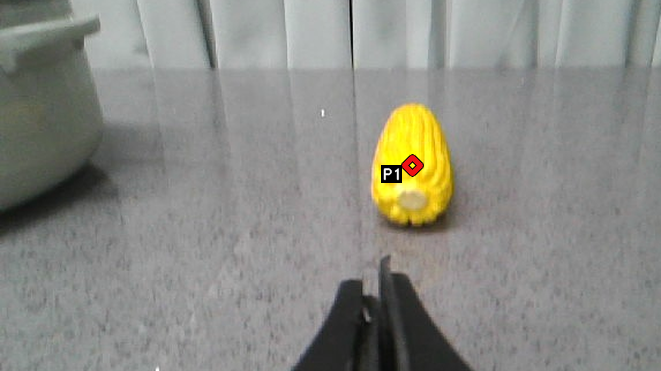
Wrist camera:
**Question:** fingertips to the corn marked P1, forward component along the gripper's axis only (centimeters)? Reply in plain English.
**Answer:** Close to 22.3 cm.

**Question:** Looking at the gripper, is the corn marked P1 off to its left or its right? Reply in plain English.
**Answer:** Right!

